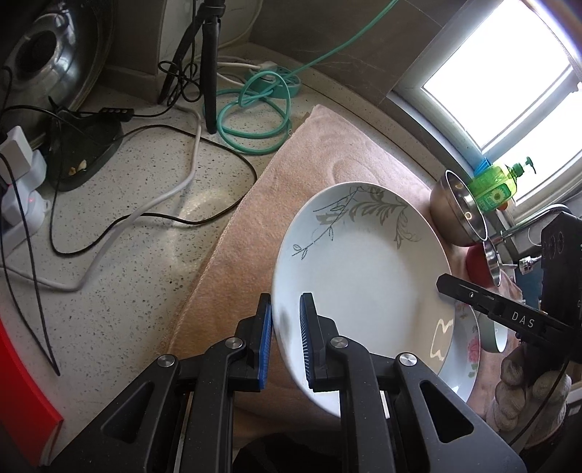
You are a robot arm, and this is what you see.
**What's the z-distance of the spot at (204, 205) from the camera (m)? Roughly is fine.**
0.23 meters

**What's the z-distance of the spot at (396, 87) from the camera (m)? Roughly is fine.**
0.44 meters

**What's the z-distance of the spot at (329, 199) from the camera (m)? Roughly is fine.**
0.15 meters

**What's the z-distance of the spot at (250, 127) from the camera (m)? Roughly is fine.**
0.31 meters

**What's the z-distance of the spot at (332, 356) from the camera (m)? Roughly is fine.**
0.07 meters

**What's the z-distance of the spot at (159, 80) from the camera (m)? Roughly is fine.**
0.23 meters

